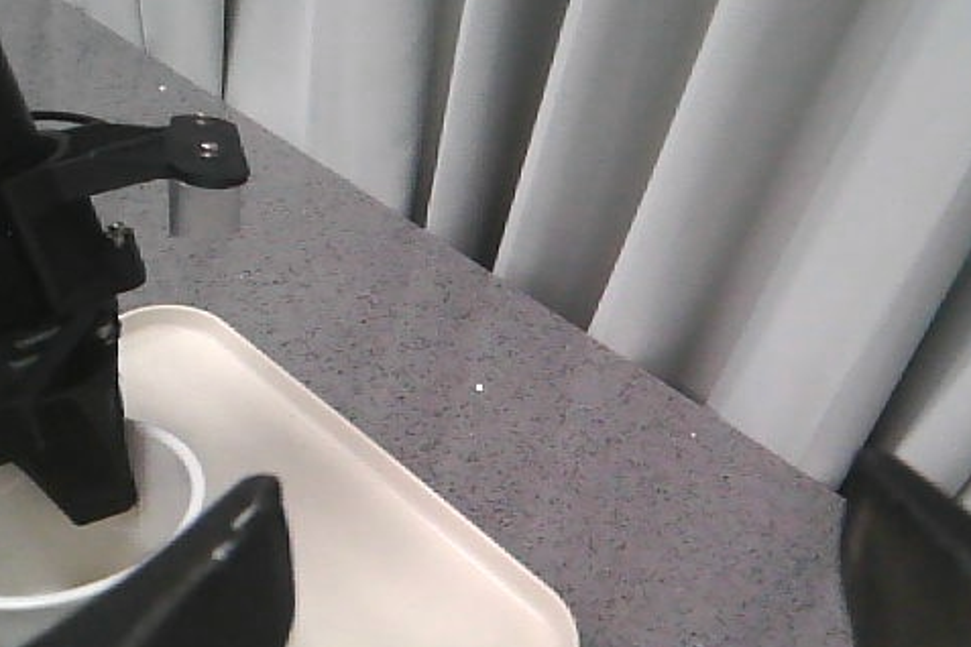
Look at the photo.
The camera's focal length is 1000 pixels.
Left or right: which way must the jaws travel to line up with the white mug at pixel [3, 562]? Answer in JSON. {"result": "left"}
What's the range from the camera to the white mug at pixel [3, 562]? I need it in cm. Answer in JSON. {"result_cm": 37}
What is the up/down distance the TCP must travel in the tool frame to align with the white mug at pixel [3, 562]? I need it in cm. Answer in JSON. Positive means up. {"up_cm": -16}
